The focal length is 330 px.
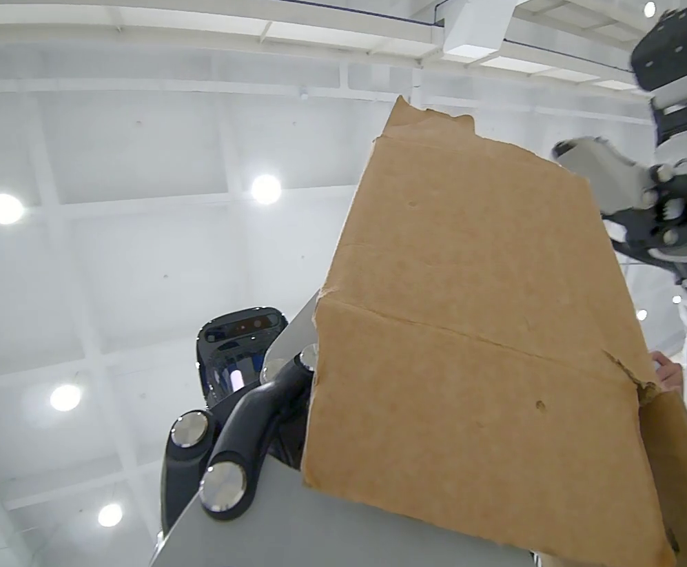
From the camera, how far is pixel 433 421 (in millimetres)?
65

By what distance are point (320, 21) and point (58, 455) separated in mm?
5415

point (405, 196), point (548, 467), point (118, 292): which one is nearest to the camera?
point (548, 467)

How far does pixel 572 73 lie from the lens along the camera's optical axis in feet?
12.154

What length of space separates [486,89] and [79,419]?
243.21 inches

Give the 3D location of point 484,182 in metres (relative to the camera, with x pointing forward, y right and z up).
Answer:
(0.096, 0.041, 0.030)

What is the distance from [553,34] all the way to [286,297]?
4756 millimetres

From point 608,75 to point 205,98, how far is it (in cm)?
487.4

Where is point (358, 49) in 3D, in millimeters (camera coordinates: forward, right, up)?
(3254, 111, 2420)

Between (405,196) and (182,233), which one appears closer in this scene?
(405,196)

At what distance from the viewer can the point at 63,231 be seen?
321.5cm

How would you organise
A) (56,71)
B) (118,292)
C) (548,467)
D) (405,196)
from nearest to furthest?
(548,467) < (405,196) < (56,71) < (118,292)

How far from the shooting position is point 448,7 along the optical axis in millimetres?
3081

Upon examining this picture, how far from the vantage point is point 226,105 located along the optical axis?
3.252m

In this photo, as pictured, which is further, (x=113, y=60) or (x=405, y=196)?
(x=113, y=60)

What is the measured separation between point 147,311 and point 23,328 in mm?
1150

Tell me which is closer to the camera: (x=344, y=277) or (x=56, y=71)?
(x=344, y=277)

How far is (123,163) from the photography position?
317.1 cm

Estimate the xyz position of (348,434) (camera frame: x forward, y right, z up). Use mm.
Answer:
(64, 0, -29)

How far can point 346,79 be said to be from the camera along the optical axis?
3.468 metres

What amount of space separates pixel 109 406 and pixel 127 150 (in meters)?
2.822

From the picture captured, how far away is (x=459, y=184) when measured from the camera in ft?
0.309

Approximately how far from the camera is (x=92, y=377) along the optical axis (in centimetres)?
372.7
